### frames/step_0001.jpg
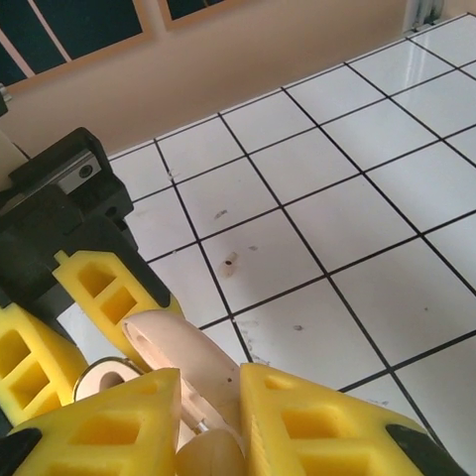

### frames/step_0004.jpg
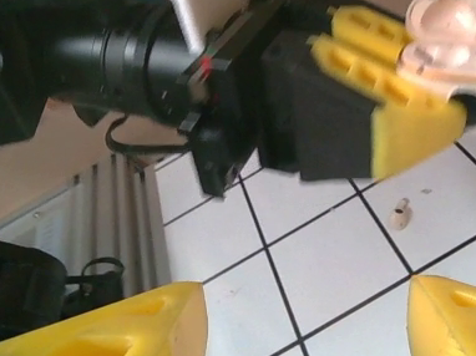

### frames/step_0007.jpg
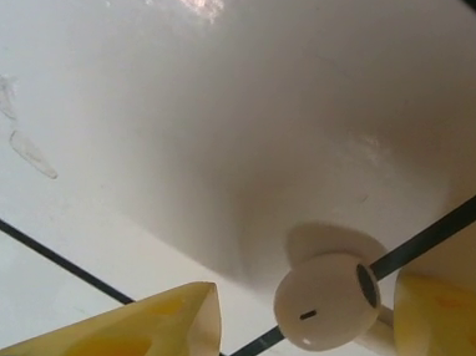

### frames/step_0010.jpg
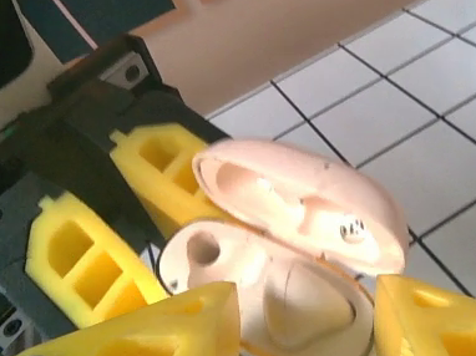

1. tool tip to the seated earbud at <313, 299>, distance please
The seated earbud at <313, 299> sits 1.0 cm from the gripper's fingertips.
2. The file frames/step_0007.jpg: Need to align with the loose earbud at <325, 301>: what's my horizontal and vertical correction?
The lateral and vertical move bringing the gripper in line with the loose earbud at <325, 301> is 0.3 cm to the right and 0.7 cm up.
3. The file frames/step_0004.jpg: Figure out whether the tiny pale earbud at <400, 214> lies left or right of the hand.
Measured against the claw, the tiny pale earbud at <400, 214> lies right.
